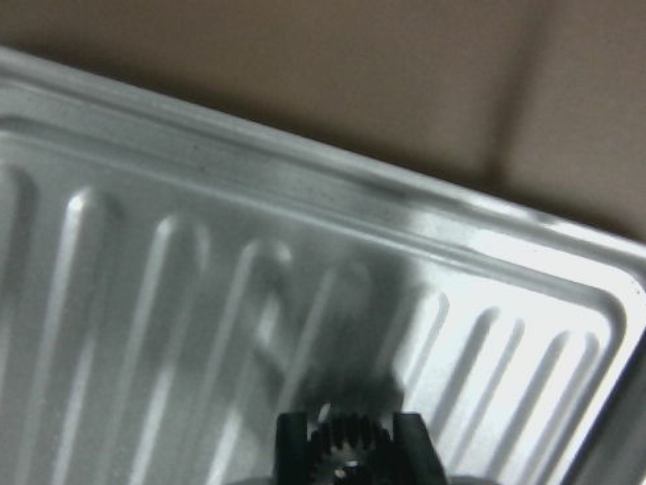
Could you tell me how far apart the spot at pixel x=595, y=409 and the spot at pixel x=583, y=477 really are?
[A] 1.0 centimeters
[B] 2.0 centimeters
B
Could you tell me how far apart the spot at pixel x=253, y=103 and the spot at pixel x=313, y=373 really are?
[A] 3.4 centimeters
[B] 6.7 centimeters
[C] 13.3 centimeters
B
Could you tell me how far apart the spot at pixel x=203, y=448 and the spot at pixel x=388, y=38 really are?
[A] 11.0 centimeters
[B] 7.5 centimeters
A
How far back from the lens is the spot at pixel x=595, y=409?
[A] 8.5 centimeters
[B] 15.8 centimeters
B
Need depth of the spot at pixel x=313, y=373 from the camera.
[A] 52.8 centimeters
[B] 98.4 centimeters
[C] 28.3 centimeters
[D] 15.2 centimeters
D
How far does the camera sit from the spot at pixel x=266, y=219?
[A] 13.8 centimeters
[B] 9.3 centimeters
A
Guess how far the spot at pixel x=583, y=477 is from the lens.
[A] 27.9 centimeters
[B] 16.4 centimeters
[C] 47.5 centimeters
B
